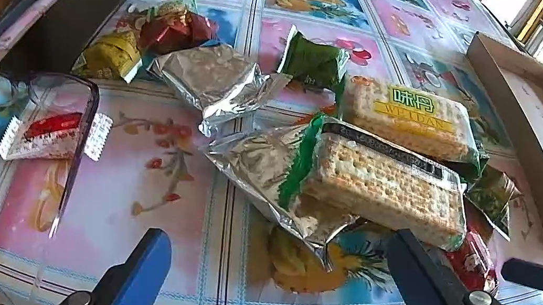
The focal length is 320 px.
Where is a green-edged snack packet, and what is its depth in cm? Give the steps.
Pixel: (311, 64)
Edge pixels: (303, 84), (321, 44)
Size in pixels = sqrt((321 - 303)^2 + (84 - 44)^2) = 44 px
Actual size ≈ 3.6 cm
Distance = focal length * actual size / size in pixels = 320 * 3.6 / 44 = 26.2 cm
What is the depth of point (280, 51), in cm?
28.4
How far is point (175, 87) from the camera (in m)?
0.20
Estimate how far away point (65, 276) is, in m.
0.13
